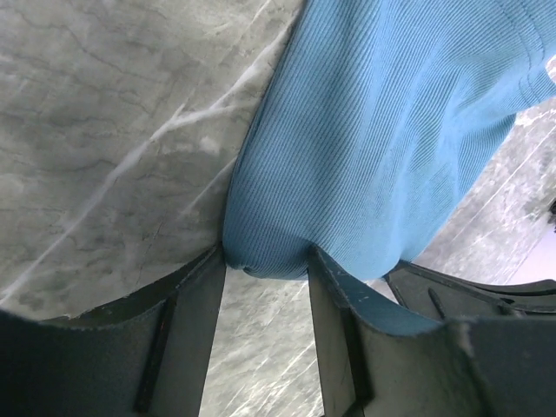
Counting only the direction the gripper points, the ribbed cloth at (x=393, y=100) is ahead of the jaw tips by 5.0 centimeters.
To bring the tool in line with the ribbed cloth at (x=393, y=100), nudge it right.
